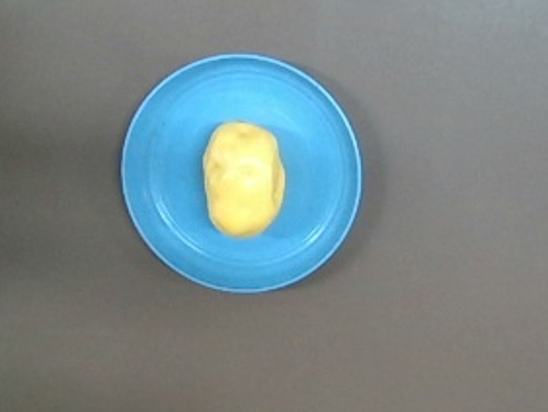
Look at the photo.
Suppose you set the yellow potato and the plate at pixel (229, 88) one over the other. Which one could fully conceal the other beneath it, the plate at pixel (229, 88) or the yellow potato?
Answer: The plate.
If each were laid down on its own shelf, which would need the shorter shelf, the yellow potato or the plate at pixel (229, 88)?
Answer: The yellow potato.
